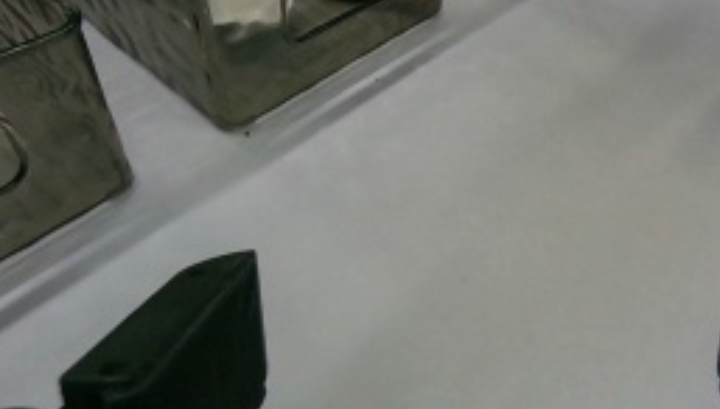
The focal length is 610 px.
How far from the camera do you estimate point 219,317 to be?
3.34 inches

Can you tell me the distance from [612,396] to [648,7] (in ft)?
0.868

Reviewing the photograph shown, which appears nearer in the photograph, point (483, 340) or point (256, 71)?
point (483, 340)

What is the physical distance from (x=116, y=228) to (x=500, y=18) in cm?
23.1

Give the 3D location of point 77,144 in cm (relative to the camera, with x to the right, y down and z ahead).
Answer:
(-9.7, -2.0, 22.8)

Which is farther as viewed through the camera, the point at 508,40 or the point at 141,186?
the point at 508,40

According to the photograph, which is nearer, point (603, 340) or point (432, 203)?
point (603, 340)

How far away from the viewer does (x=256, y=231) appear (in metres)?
0.248

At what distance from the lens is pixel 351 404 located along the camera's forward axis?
0.205 m

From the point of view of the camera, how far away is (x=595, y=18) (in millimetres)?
354

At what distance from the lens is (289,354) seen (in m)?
0.216

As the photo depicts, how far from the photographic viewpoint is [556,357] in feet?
0.710

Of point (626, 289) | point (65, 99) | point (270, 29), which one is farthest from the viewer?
point (270, 29)

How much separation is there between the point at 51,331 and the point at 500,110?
0.692ft

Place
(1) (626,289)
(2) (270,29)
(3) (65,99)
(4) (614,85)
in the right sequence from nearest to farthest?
(3) (65,99) → (1) (626,289) → (2) (270,29) → (4) (614,85)

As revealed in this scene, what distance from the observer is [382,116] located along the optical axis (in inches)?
11.50

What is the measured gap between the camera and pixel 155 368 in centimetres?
7.0

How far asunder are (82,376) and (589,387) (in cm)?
18.7

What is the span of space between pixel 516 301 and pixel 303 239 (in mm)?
88

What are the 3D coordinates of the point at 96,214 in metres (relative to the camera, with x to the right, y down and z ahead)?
(-0.100, 0.004, 0.250)

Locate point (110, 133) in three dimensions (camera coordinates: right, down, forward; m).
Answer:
(-0.089, -0.025, 0.237)

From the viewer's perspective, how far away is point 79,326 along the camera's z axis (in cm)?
22.1

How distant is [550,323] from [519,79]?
14.3 centimetres
